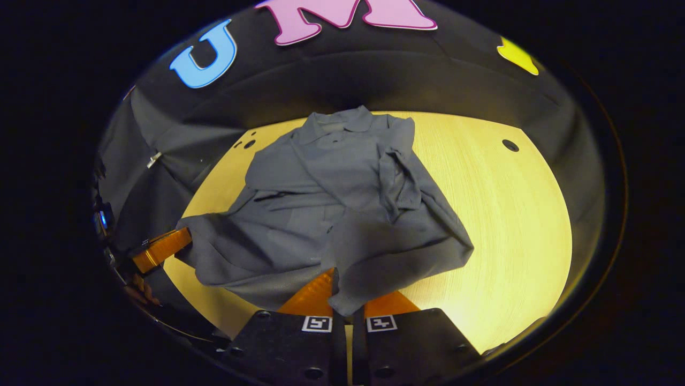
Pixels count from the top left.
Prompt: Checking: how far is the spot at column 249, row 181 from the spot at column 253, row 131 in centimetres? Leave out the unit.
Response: 51.3

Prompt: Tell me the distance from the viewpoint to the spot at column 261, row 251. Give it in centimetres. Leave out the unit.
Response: 23.6

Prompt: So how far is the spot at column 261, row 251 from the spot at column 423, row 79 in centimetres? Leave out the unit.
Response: 55.6

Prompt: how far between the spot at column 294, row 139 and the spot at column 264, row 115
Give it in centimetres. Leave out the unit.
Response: 24.2

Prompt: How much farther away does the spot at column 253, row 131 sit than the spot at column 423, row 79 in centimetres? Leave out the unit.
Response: 34.1

